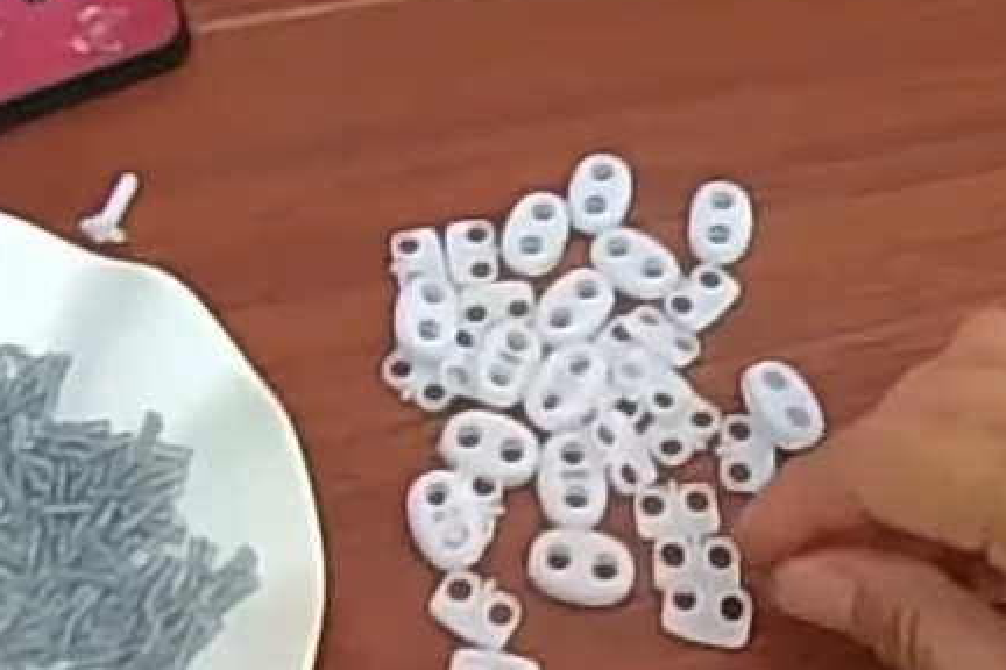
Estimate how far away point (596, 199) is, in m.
0.400
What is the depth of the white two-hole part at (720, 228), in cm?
39.7
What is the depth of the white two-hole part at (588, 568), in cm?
34.5
